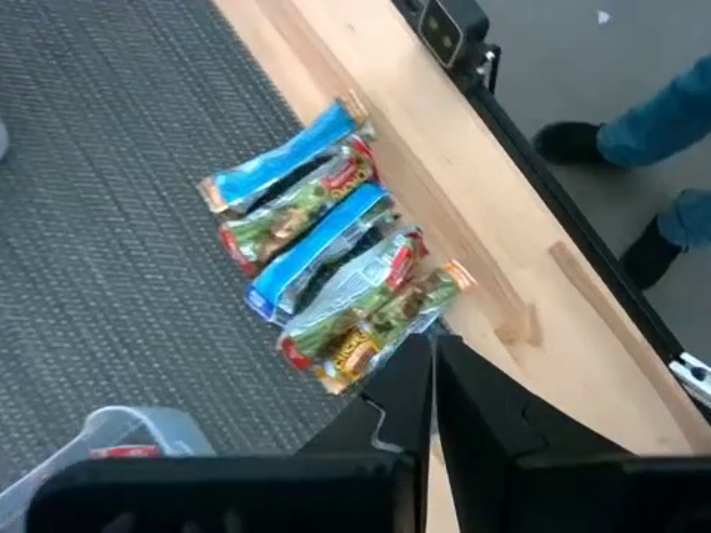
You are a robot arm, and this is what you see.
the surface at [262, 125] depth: 38 cm
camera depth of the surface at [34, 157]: 38 cm
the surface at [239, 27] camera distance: 40 cm
